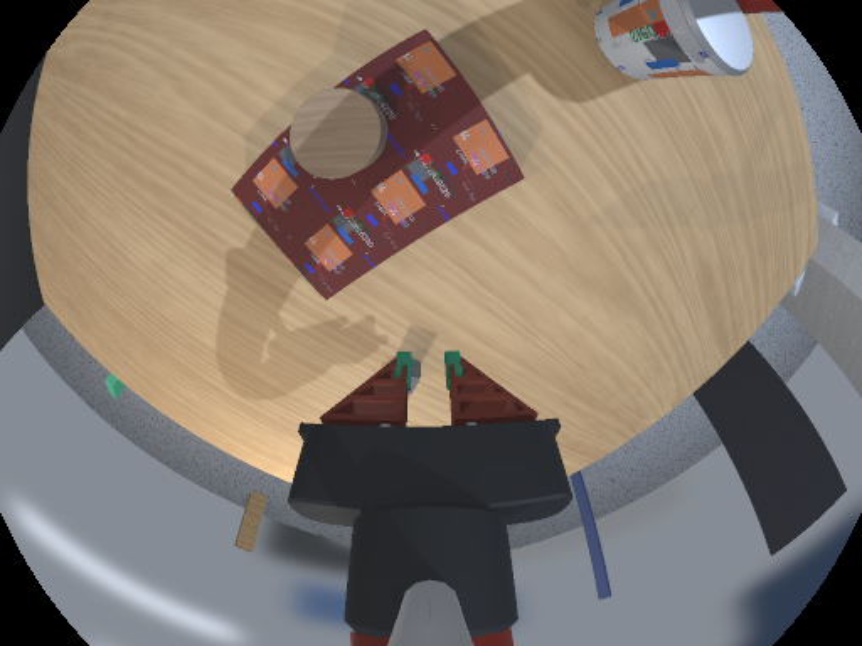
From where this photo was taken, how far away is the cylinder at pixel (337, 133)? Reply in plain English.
The image puts the cylinder at pixel (337, 133) at a depth of 14.4 cm.

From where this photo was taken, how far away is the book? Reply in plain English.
The image puts the book at a depth of 19.1 cm.

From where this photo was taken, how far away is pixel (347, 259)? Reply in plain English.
The image puts pixel (347, 259) at a depth of 22.5 cm.

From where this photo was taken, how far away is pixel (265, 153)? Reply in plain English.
The image puts pixel (265, 153) at a depth of 17.0 cm.

